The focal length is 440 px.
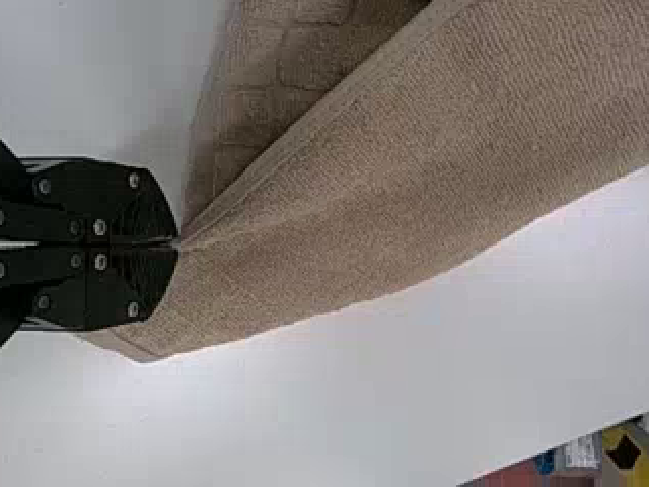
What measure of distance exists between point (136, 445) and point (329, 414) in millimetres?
137

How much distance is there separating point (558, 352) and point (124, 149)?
1.109 feet

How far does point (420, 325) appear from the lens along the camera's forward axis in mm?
303

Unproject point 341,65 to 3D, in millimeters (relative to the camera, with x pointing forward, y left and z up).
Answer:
(200, -8, 81)

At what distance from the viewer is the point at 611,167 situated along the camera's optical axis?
8.58 inches

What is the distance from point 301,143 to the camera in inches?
7.46

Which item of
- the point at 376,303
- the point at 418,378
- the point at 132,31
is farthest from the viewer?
the point at 418,378

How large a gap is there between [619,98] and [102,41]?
0.756ft

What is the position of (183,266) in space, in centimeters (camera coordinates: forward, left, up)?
(21.6, 6.9, -1.1)

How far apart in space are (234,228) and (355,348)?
0.456 feet

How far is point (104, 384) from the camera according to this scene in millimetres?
275

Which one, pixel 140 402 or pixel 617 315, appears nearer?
pixel 140 402

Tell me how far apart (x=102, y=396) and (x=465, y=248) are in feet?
0.793

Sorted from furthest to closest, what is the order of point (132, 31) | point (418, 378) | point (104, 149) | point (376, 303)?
1. point (418, 378)
2. point (376, 303)
3. point (104, 149)
4. point (132, 31)

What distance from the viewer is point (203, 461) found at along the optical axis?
327 millimetres

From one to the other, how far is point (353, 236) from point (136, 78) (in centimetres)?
12.6

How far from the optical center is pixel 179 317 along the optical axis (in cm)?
22.5

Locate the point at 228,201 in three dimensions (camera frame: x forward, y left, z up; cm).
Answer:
(20.0, 4.4, 1.9)

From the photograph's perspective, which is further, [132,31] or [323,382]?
[323,382]

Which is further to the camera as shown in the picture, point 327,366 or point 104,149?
point 327,366

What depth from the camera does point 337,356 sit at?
0.992 ft

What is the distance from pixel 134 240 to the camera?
0.174 meters

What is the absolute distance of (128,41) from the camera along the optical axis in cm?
19.0
